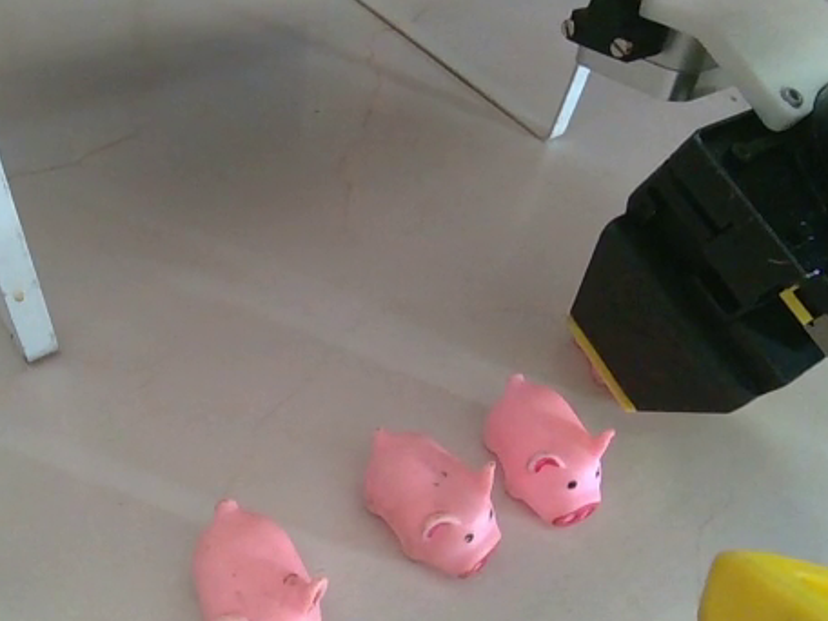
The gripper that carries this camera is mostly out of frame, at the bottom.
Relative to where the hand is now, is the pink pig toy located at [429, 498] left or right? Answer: Right!
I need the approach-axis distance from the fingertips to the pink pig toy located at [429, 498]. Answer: 9.9 centimetres ahead.
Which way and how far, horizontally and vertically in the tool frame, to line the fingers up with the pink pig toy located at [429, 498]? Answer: You'd move 2.7 centimetres right and 6.5 centimetres down.
